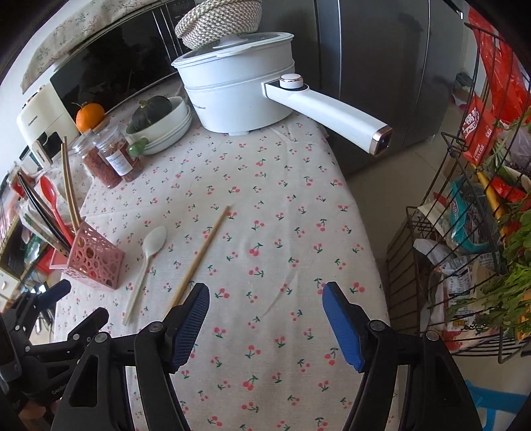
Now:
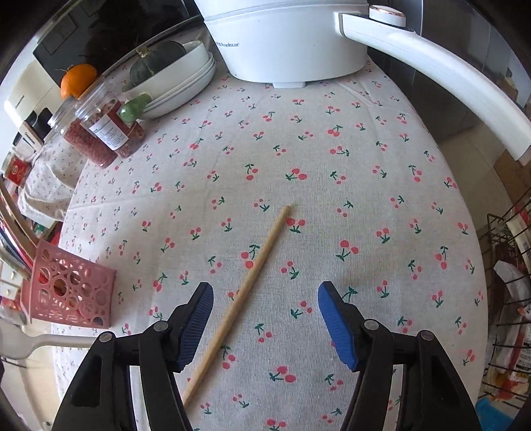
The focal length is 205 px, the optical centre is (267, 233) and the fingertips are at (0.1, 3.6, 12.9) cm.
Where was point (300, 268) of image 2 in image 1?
[232, 235]
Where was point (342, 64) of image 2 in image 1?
[272, 116]
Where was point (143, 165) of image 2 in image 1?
[143, 187]
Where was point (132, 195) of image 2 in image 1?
[136, 206]
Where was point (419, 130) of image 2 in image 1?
[321, 153]
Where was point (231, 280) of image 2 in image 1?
[197, 245]
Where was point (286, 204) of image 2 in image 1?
[227, 205]
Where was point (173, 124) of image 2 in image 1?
[163, 160]
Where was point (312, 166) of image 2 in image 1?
[243, 184]
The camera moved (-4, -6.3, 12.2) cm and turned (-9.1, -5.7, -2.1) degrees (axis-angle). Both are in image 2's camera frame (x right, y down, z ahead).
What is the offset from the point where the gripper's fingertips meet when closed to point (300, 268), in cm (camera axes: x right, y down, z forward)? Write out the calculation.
In image 1: (232, 235)
Lens distortion: small
Without the rotation = (232, 235) rotated by (9.1, 5.7, 2.1) degrees = (253, 201)
Disparity in y = 201 - 268 = -67 px
Pixels from centre = 201 - 233 = -32 px
Depth = (focal length * move down - pixels from centre * move ahead) / disparity = (205 * (-6.3) - (-32) * 12.2) / (-67) = (-1291.5 - (-390.4)) / (-67) = -901.1 / (-67) = 13.4 cm
Right of the camera = (x - centre x) * depth / focal length = (300 - 267) * 13.4 / 205 = 2.2 cm
Down from the camera = (y - centre y) * depth / focal length = (268 - 233) * 13.4 / 205 = 2.3 cm
From the fingertips = (right, down, depth) - fingertips = (2.2, 2.3, 13.4) - (0.1, 3.6, 12.9) = (2.1, -1.3, 0.5) cm
Between the fingers? maybe
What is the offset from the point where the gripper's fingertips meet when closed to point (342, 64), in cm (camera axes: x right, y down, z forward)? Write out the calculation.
In image 1: (272, 116)
Lens distortion: too large to triangulate
Estimated depth ~ 16.9 cm
Right of the camera ~ 9.0 cm
Down from the camera ~ -20.1 cm
From the fingertips = (right, down, depth) - fingertips = (9.0, -20.1, 16.9) - (0.1, 3.6, 12.9) = (8.9, -23.7, 4.0) cm
Between the fingers? no
